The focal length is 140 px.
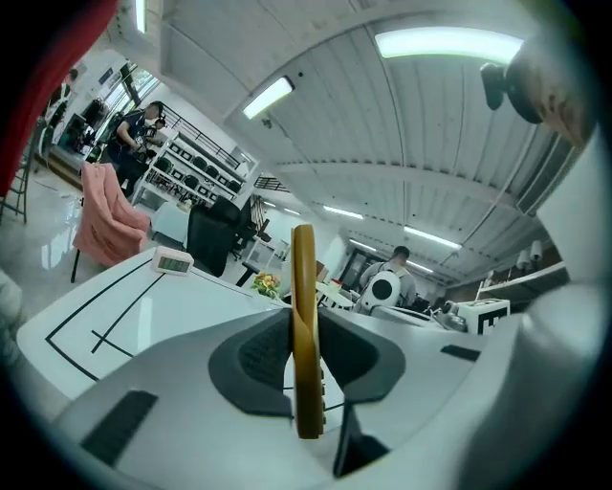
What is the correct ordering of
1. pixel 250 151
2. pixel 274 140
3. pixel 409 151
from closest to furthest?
1. pixel 409 151
2. pixel 274 140
3. pixel 250 151

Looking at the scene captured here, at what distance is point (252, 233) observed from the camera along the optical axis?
342.6 centimetres

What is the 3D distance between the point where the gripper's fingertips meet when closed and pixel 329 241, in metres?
5.271

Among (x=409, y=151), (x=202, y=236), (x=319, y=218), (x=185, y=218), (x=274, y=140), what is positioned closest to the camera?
(x=202, y=236)

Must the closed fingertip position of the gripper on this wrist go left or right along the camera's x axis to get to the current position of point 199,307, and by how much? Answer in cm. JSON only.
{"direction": "left", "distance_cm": 32.1}

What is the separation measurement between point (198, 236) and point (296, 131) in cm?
249.4

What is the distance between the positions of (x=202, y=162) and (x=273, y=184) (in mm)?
3016

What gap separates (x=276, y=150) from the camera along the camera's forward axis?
3.212m

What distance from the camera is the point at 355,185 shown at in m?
3.013

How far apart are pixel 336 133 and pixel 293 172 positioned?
2063mm

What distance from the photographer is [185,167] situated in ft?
7.226

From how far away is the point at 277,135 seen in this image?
8.541 feet

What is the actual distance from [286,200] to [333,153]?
112.14 inches

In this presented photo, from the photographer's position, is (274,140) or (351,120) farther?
(274,140)

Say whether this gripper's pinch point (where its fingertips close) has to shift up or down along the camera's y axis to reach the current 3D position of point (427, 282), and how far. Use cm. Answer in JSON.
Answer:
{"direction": "down", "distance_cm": 149.4}

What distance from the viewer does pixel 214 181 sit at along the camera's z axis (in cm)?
269.8

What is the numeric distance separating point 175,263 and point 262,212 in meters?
5.385

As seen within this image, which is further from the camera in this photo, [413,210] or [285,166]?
[285,166]

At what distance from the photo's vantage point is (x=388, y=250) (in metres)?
4.937

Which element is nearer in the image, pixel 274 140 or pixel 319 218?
pixel 274 140

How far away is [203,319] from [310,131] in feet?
9.304

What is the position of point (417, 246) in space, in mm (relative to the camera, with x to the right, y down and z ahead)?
(3612, 167, 3888)

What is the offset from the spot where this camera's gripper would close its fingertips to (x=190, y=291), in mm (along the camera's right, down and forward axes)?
(-383, 114, 284)

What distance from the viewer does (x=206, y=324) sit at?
31.3 centimetres

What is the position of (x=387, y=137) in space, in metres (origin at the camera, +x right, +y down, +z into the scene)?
(1.135, -1.405, 1.534)

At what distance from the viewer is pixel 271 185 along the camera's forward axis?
17.124 ft

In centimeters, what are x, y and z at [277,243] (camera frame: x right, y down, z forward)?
(-97.0, 8.8, 533.4)
